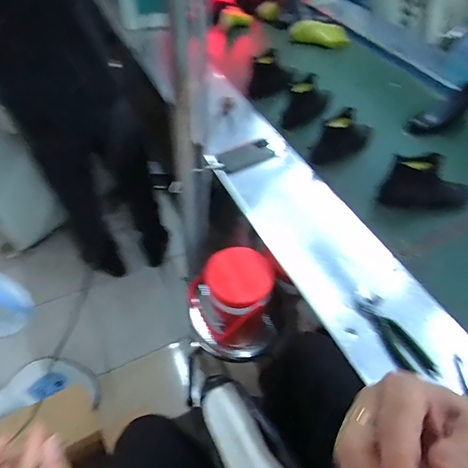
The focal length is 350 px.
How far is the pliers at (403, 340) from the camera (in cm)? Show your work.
Opposite edges: (365, 297), (430, 376)
Real size across the line of sight ≈ 18.7 cm
Size in pixels = sqrt((430 - 365)^2 + (376 - 297)^2) = 102 px
Depth = focal length * real size / size in pixels = 350 * 18.7 / 102 = 64.2 cm
